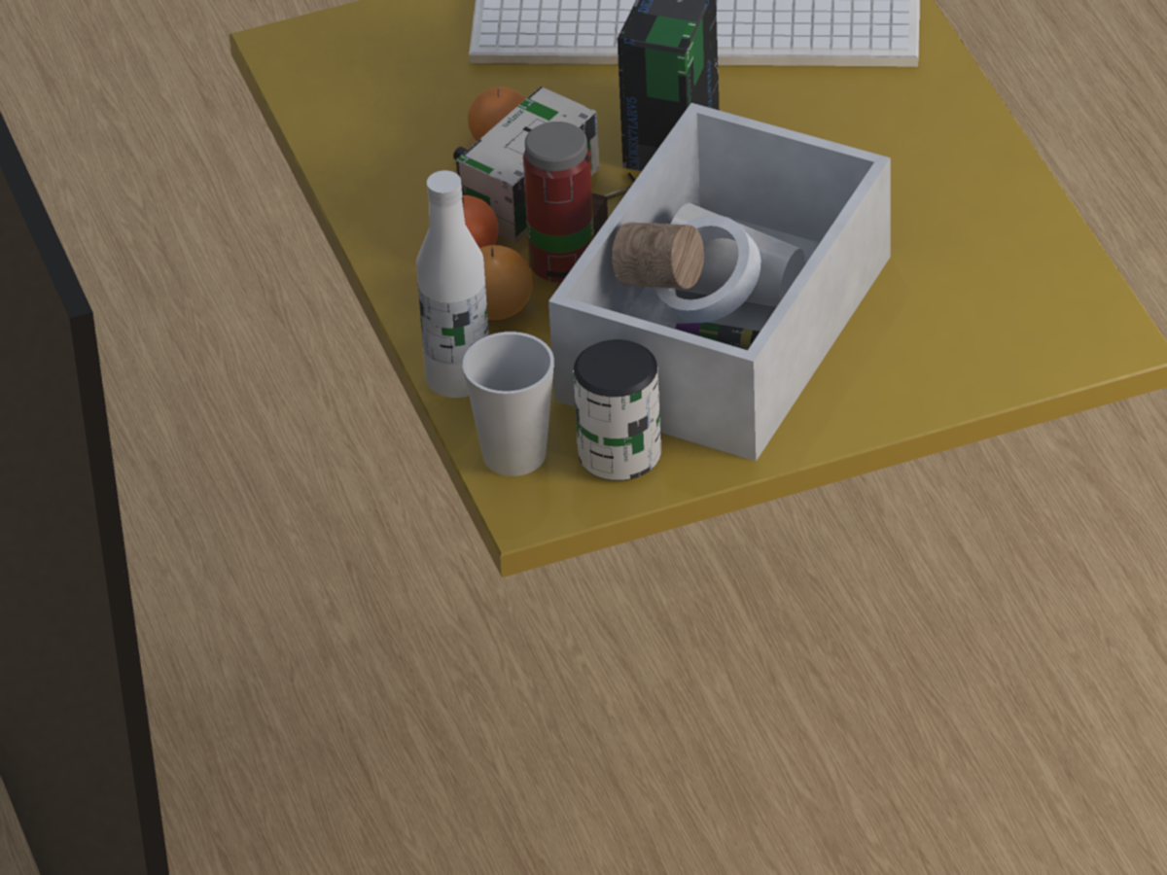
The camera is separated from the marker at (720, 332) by 4.89m.
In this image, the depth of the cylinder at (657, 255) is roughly 4.80m.
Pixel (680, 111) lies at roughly 5.02m from the camera.
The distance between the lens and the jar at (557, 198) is 4.89m.
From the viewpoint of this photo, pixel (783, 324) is 4.75m away.
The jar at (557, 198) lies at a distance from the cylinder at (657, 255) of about 0.14m.
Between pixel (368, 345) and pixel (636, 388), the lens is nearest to pixel (636, 388).
